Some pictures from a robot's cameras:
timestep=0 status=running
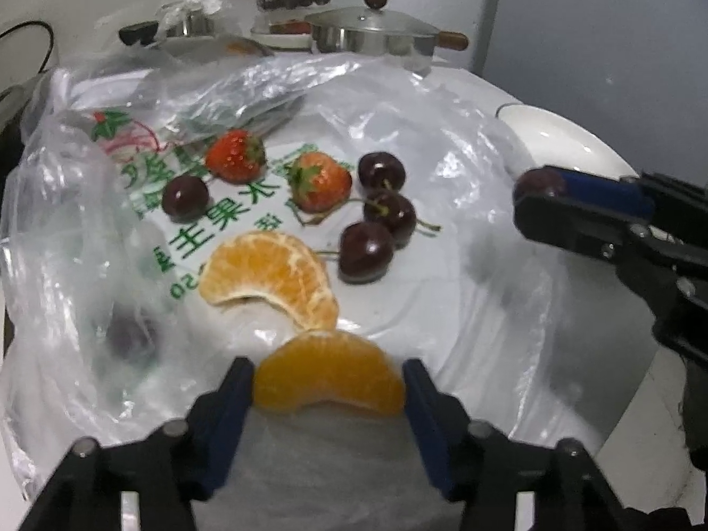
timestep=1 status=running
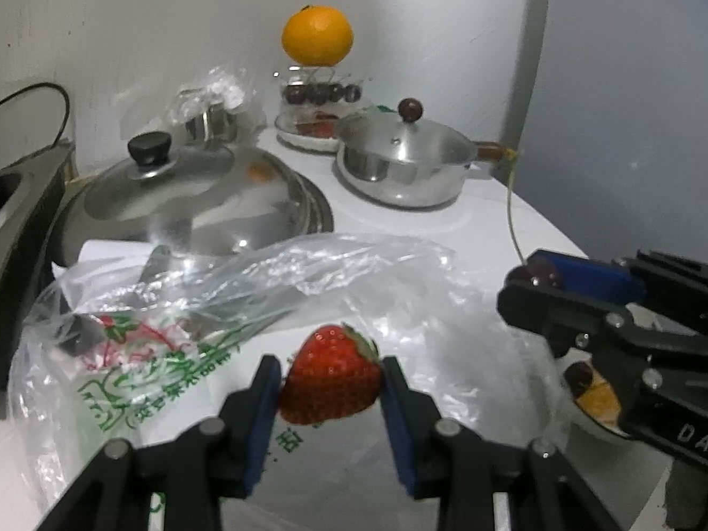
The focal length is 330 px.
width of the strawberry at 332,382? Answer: Just about 3.2 cm.
